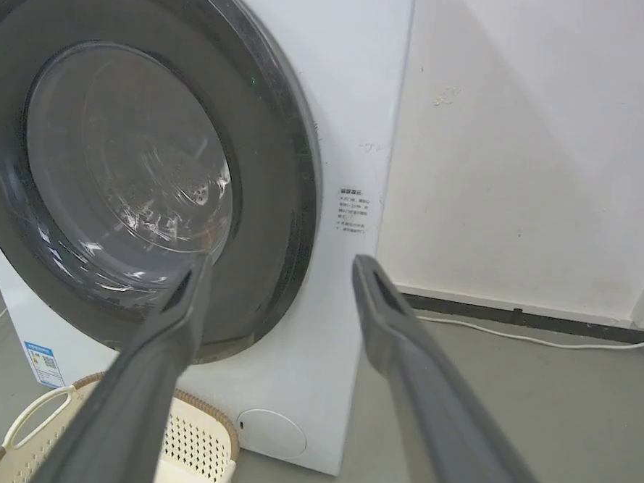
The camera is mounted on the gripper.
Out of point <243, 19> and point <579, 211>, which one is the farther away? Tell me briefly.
Farther: point <579, 211>

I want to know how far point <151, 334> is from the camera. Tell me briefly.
Point <151, 334> sits about 76 mm away.

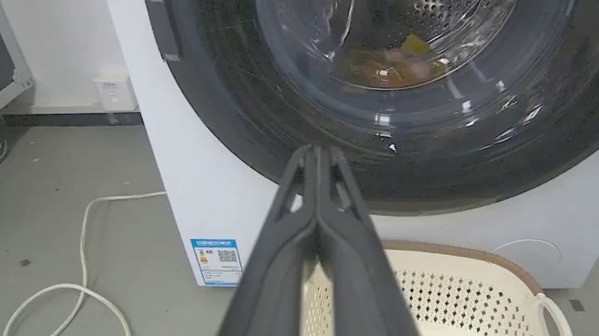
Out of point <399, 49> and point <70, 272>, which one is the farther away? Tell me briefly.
Farther: point <70, 272>

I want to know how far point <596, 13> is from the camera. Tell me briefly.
Point <596, 13> sits about 339 mm away.

